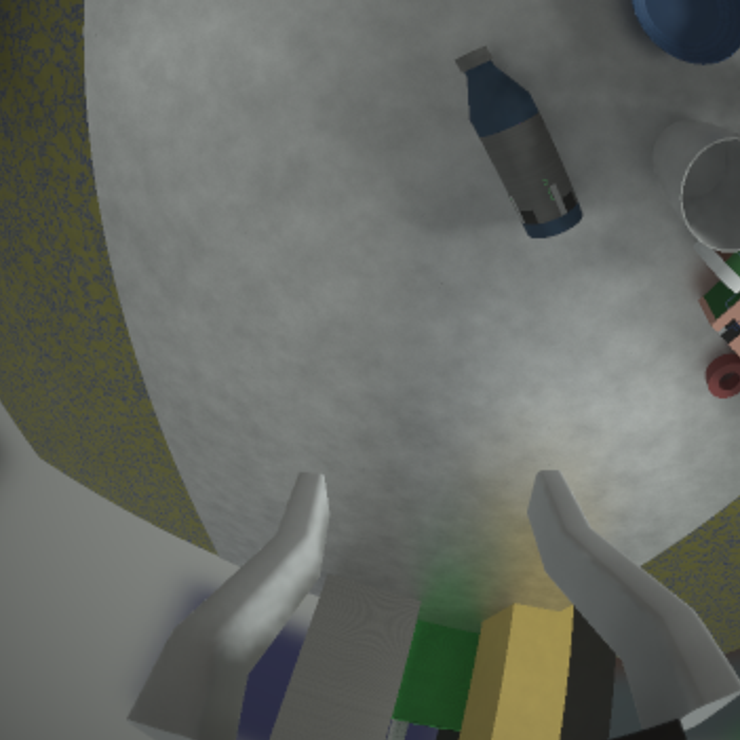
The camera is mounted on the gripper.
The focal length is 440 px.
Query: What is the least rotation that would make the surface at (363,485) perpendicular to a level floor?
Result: About 90°.
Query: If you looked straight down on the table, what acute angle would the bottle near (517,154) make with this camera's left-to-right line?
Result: About 56°.
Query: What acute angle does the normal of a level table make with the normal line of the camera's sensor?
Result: About 46°.
